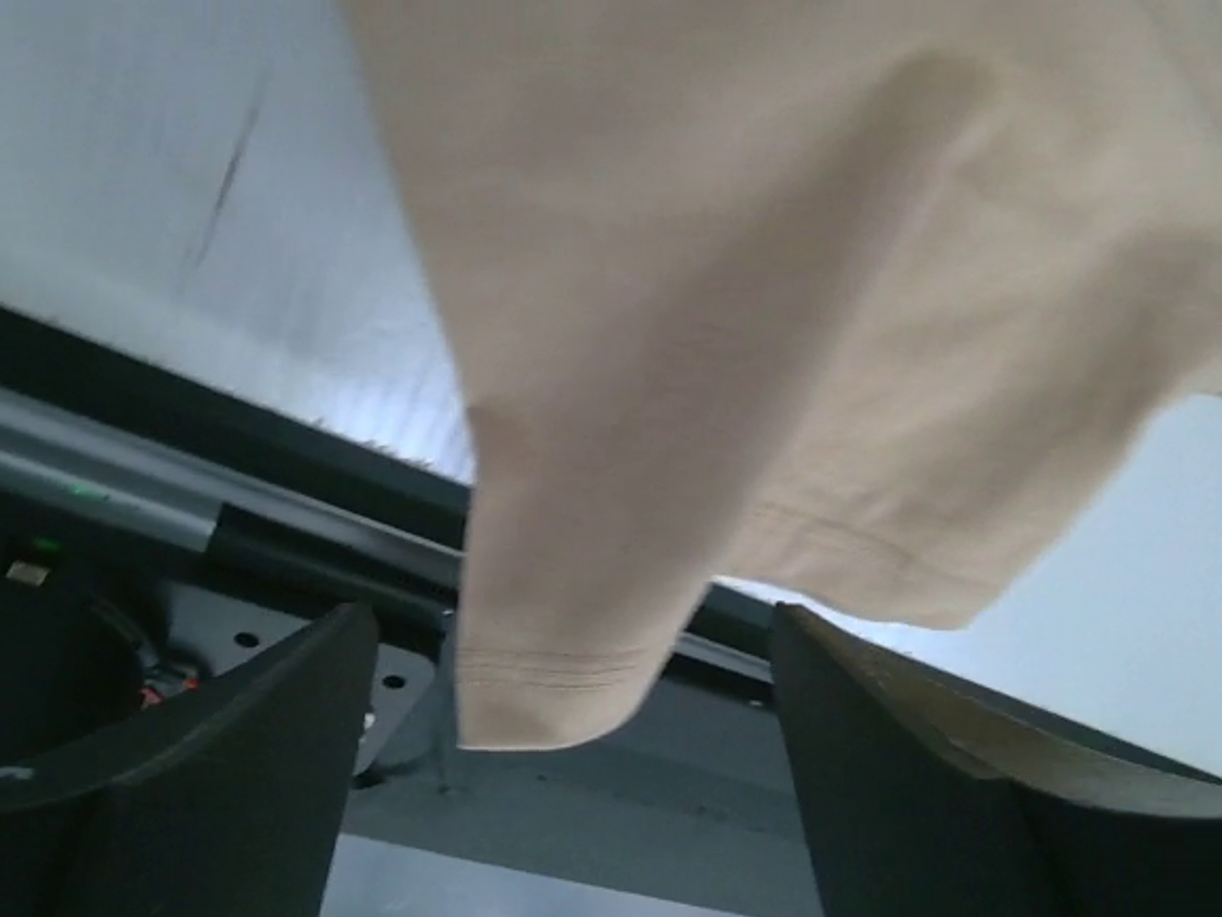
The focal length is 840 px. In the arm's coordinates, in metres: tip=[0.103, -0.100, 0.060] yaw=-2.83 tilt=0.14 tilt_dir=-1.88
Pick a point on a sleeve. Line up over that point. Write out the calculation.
Sleeve: at (573, 574)
Where the gripper would land: (554, 449)
Error right in the picture ~ 0.003 m
Error up in the picture ~ -0.028 m
Picture right, in the arm's axes = (cos(yaw), sin(yaw)) = (cos(-2.83), sin(-2.83)) = (-0.952, -0.307)
Picture up, in the arm's axes = (-sin(yaw), cos(yaw)) = (0.307, -0.952)
Move = error right * picture right + error up * picture up = 0.003 * (-0.952, -0.307) + (-0.028) * (0.307, -0.952) = (-0.011, 0.026) m
New position = tip + move = (0.103, -0.100) + (-0.011, 0.026) = (0.092, -0.074) m
Length of the move = sqrt((-0.011)**2 + 0.026**2) = 0.028 m
Lined up before the move (within 0.02 m)? 0.028 >= 0.02, so no
